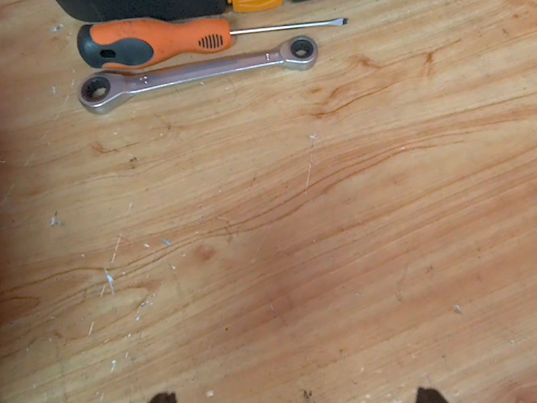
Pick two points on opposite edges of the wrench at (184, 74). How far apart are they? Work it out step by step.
True size ≈ 14.0 cm
Endpoints: (78, 98), (317, 46)
Size in the image = sqrt((317 - 78)^2 + (98 - 46)^2) = 245 px
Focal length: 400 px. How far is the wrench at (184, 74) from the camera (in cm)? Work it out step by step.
Depth = focal length * true size / size in the image = 400 * 14.0 / 245 = 22.9 cm
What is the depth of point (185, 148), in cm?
22.2
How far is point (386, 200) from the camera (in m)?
0.212
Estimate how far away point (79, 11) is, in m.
0.230
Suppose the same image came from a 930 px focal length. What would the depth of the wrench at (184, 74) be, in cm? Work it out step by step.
Depth = focal length * true size / size in the image = 930 * 14.0 / 245 = 53.1 cm
